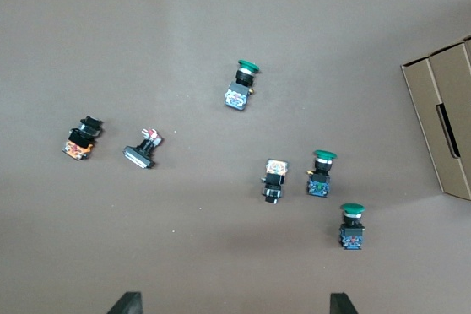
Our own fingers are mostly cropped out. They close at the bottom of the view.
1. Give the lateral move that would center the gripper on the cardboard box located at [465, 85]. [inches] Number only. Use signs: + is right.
+11.4
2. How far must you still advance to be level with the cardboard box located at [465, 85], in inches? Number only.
10.7
